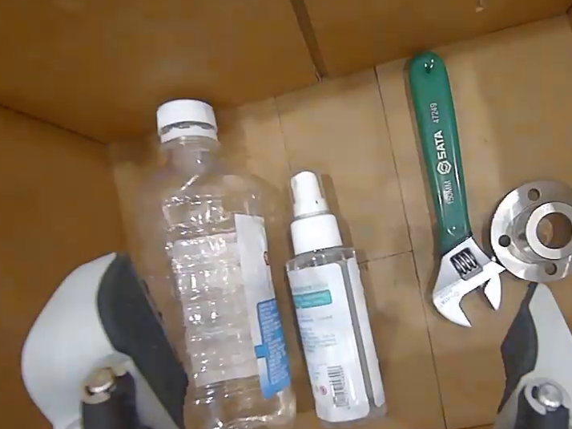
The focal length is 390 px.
1. To pan the camera from the spray bottle at pixel 324,312 toward the metal flange, which way should it turn, right or left?
right
2. Would shoving the metal flange leftward bring it closer to the middle of the picture?
yes
3. Suppose the image is a map with north at the top. Is the metal flange north of the spray bottle at pixel 324,312?
yes
